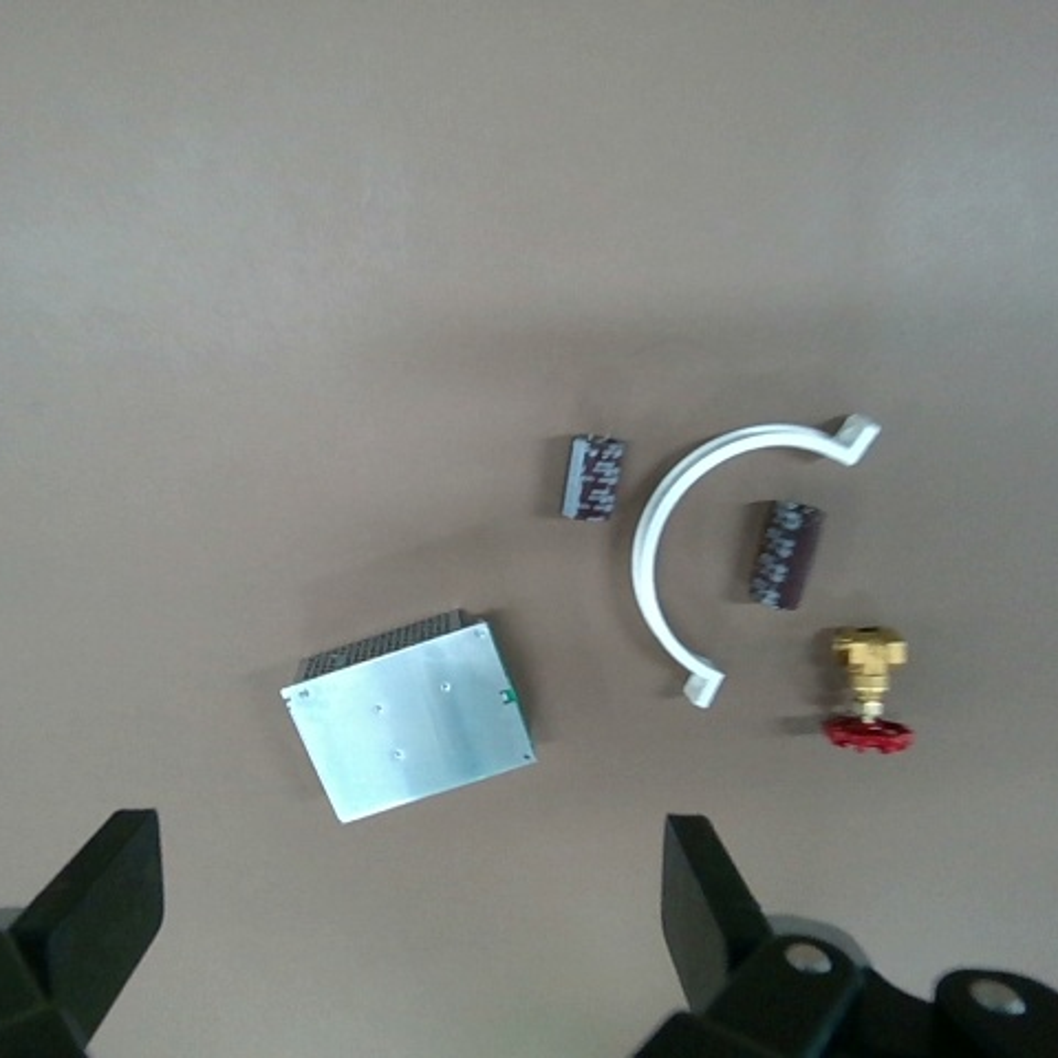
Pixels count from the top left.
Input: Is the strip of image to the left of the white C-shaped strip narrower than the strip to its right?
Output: no
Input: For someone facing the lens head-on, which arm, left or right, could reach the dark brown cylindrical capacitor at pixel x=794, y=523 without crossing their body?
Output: left
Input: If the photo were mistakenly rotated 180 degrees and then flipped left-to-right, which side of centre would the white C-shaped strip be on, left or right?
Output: right
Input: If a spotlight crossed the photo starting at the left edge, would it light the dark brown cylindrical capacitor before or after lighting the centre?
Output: after
